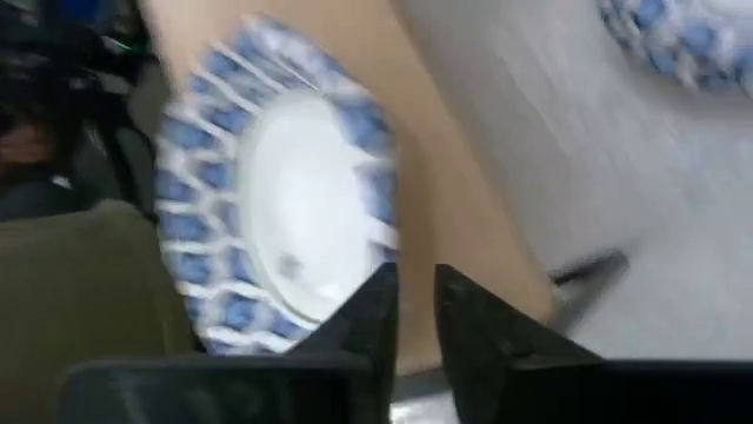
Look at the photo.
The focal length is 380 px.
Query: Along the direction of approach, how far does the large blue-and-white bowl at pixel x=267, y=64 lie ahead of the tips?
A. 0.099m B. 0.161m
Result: A. 0.099m
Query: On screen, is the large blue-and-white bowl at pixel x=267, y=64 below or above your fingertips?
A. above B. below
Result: A. above
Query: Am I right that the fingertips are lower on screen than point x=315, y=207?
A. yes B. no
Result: A. yes
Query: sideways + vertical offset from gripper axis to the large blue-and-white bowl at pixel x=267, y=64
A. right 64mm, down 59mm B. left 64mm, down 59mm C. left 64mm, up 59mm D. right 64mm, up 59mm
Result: C. left 64mm, up 59mm
